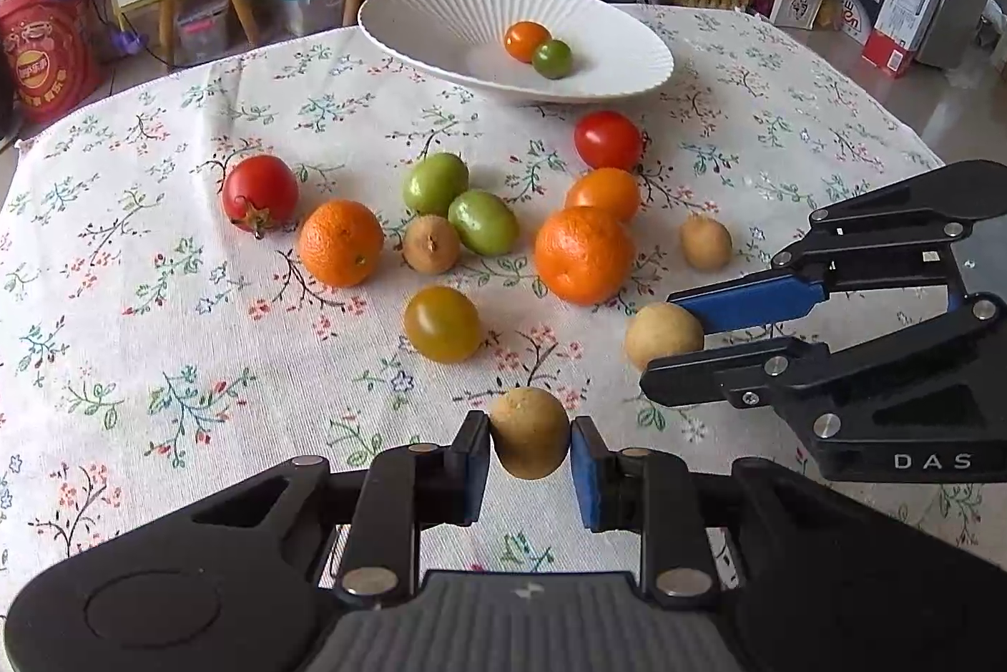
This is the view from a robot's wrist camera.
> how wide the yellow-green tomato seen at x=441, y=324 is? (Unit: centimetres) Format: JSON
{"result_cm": 3.2}
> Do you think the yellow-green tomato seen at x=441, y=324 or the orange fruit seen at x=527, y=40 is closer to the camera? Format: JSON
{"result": "yellow-green tomato"}
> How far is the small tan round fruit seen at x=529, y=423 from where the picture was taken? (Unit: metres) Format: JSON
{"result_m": 0.149}
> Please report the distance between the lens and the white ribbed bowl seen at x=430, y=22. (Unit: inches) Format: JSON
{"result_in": 13.2}
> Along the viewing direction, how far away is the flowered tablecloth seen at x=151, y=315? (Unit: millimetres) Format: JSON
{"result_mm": 201}
